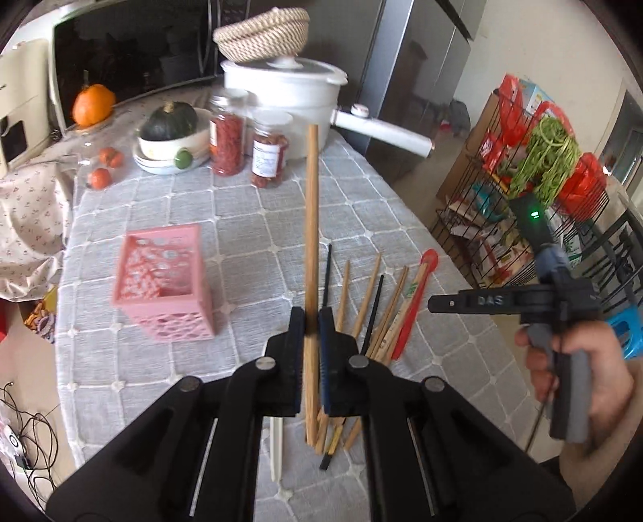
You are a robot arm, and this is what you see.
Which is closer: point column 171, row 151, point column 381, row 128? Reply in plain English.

It's point column 171, row 151.

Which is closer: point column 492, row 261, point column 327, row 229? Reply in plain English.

It's point column 327, row 229.

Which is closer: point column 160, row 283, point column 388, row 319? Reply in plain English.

It's point column 160, row 283.

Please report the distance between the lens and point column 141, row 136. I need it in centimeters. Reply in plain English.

Around 32.3 centimetres.

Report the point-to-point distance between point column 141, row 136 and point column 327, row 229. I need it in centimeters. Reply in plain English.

Somewhere around 36.4 centimetres.

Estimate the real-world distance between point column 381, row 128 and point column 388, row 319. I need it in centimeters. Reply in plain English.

That's roughly 34.3 centimetres.

